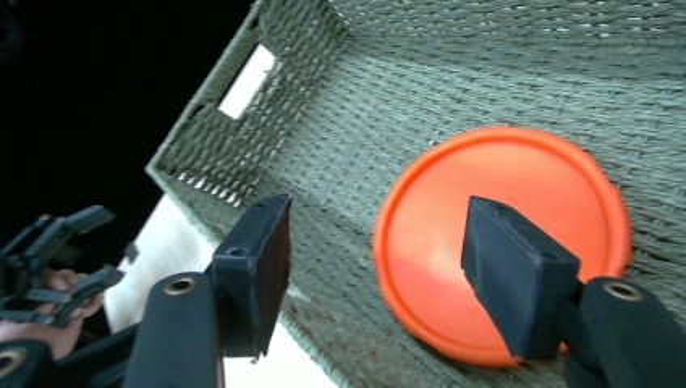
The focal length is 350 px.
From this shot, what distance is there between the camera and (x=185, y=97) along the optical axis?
110.5cm

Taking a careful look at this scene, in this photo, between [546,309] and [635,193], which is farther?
[635,193]

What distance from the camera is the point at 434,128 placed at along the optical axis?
297 mm

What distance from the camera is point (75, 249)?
407mm

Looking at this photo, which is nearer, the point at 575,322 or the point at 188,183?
the point at 575,322

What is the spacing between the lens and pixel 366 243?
29.2 centimetres

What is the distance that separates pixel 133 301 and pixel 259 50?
42.7 centimetres

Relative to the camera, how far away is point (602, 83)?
0.754 feet

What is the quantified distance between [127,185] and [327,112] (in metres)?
0.938

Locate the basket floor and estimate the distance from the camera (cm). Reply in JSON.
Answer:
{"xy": [453, 73], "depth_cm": 30.7}

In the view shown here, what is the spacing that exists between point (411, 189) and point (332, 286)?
10.1 centimetres

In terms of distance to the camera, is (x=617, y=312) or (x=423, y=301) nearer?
(x=617, y=312)

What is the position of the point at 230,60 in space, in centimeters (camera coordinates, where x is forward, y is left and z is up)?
(34.3, 10.9, 13.2)

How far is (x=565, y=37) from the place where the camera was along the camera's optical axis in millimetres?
254

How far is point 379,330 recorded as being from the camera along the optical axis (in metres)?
0.245

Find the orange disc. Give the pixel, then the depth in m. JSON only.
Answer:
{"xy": [510, 177], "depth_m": 0.226}

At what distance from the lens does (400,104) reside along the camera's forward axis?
0.330 meters

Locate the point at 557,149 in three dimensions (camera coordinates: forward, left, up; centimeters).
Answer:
(21.3, -13.2, 2.8)

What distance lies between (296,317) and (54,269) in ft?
1.276
